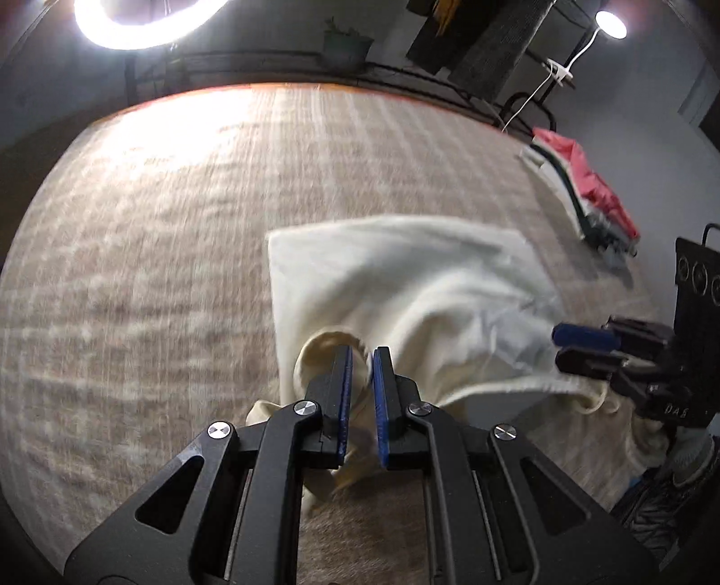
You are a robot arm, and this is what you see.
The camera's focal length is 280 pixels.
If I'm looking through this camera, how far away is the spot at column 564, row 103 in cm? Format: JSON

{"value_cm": 93.2}

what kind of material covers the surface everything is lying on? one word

fabric

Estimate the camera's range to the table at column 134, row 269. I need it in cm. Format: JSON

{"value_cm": 14.8}

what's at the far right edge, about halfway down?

a black robot gripper

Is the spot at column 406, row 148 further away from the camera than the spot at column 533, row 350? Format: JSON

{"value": true}

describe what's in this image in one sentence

A wrist camera view of black gripper jaws over a cream-white cloth item on a brown checked surface, with another gripper at the right and a pile of folded fabric behind it.

